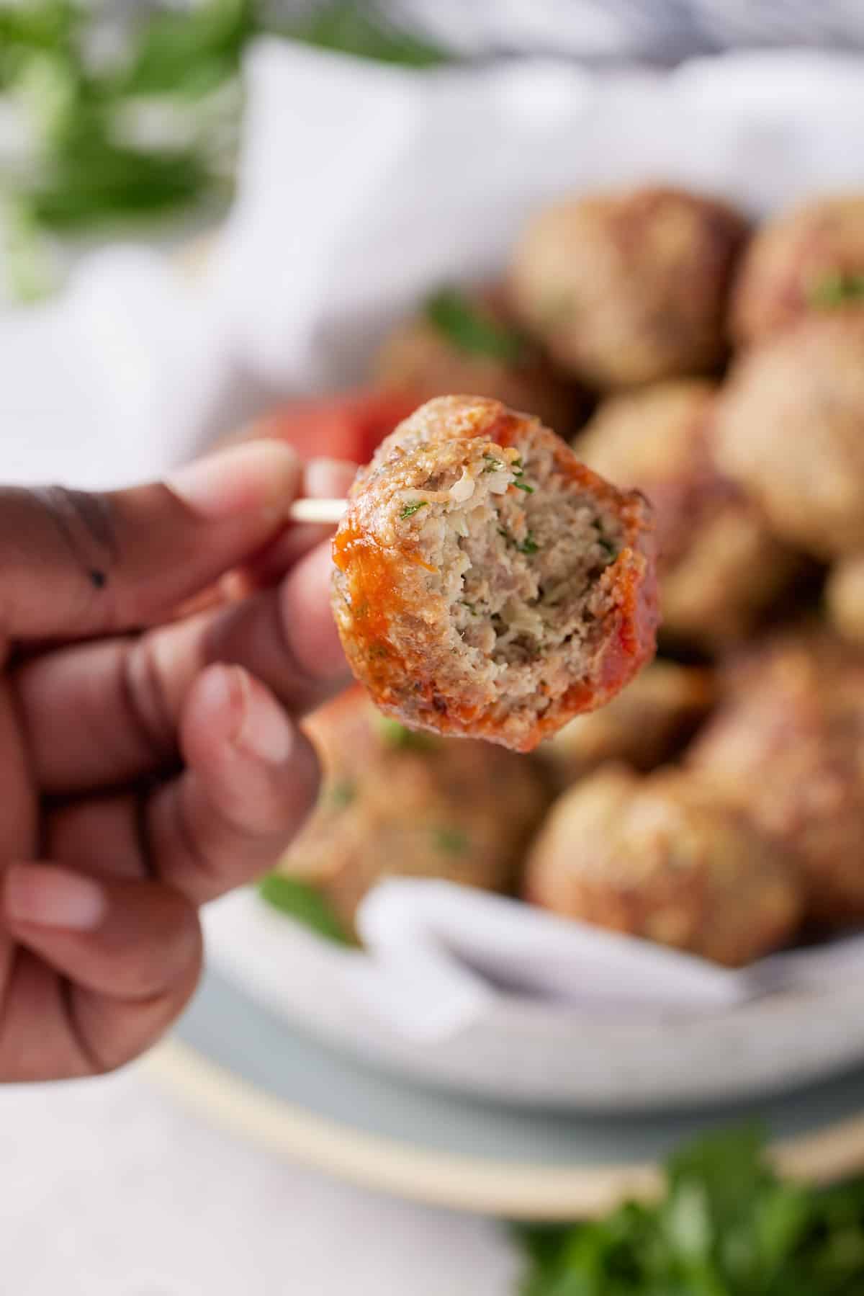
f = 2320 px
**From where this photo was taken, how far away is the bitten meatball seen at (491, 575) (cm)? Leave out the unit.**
24.5

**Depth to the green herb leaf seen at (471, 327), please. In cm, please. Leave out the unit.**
43.8

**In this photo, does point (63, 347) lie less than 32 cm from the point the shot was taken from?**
Nope.

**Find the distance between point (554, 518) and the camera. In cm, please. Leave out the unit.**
24.9

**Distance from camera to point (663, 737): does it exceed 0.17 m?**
Yep.

